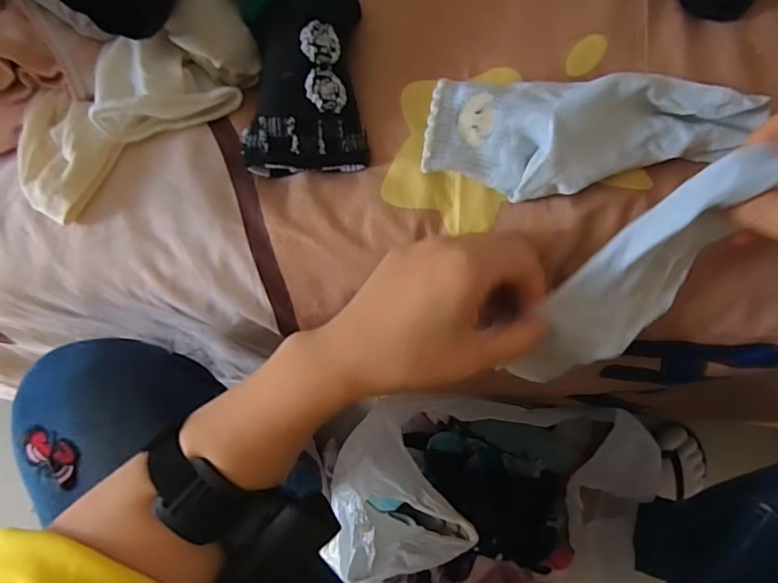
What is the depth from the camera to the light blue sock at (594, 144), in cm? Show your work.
Edges: (423, 134), (768, 117)
Actual size across the view: about 20.1 cm
Size in pixels = sqrt((768 - 423)^2 + (134 - 117)^2) = 345 px
Focal length: about 500 px
Depth = focal length * actual size / size in pixels = 500 * 20.1 / 345 = 29.1 cm
